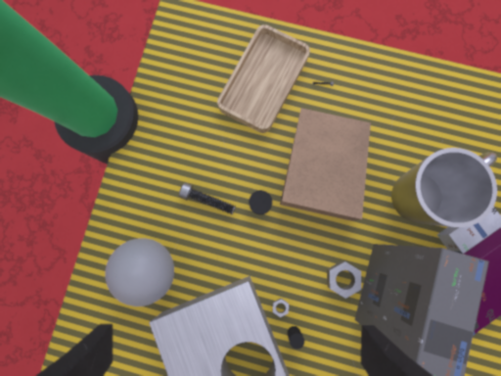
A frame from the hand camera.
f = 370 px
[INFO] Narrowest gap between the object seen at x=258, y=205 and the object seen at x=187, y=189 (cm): 1.4 cm
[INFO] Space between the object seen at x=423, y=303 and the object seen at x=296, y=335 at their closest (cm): 5.8 cm
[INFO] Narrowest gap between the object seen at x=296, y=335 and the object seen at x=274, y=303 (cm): 1.5 cm
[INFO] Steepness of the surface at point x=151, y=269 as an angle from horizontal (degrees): 35°
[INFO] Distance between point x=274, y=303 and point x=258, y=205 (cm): 10.4 cm
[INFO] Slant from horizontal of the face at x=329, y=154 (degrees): 20°
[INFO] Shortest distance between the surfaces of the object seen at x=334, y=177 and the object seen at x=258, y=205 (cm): 0.9 cm
